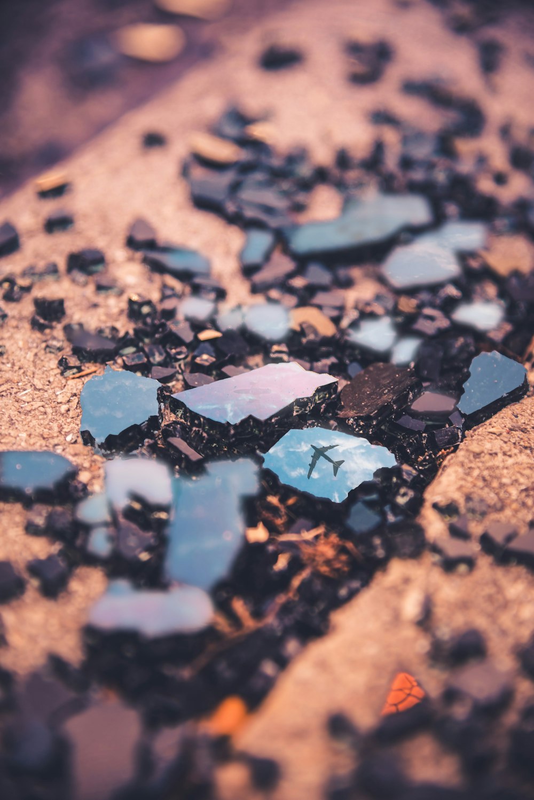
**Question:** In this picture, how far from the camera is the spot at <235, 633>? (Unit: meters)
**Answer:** 0.109 m

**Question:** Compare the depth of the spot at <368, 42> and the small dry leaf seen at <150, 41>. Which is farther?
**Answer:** the small dry leaf seen at <150, 41>

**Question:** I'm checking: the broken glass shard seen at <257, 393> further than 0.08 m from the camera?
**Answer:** yep

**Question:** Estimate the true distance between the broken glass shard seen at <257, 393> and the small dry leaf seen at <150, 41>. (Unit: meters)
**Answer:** 0.192 m

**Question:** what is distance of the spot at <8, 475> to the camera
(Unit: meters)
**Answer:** 0.121 m

